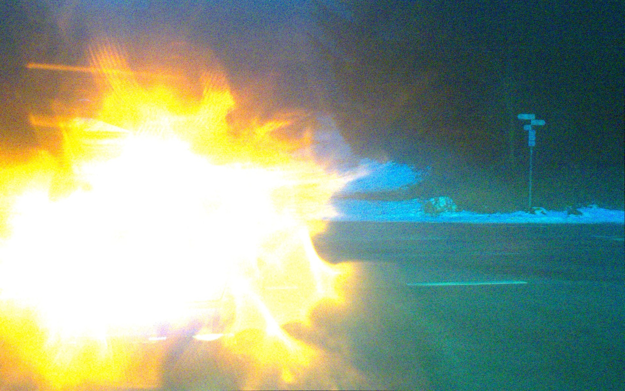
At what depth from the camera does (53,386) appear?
7.58 metres

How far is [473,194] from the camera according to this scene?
32.7 meters

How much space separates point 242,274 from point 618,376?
9.29ft

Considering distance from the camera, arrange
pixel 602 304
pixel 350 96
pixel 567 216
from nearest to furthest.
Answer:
pixel 602 304 < pixel 567 216 < pixel 350 96

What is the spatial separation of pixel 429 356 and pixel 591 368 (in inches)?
49.2

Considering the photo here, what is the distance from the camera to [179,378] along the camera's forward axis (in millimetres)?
7930

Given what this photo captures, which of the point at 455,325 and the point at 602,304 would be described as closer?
the point at 455,325

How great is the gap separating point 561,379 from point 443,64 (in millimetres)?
38970

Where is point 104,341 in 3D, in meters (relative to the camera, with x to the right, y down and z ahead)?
(-1.42, 1.03, 7.70)

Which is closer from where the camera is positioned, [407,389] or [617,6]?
[407,389]

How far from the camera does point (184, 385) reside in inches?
304

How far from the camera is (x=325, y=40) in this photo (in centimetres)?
4794

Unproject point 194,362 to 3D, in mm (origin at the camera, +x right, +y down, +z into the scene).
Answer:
(-814, 1191, 7849)

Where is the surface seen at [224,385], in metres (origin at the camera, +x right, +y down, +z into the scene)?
(-0.60, 1.34, 7.76)

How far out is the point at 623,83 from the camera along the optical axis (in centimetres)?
4052

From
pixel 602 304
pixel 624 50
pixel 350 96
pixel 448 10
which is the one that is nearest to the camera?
pixel 602 304

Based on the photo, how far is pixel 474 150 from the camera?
46618 mm

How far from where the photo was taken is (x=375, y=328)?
10256 mm

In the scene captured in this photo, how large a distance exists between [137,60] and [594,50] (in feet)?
122

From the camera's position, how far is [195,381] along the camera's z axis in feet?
25.8

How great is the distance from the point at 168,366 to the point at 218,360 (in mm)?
595

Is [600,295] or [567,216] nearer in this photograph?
[600,295]

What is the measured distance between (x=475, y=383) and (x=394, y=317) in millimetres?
2980
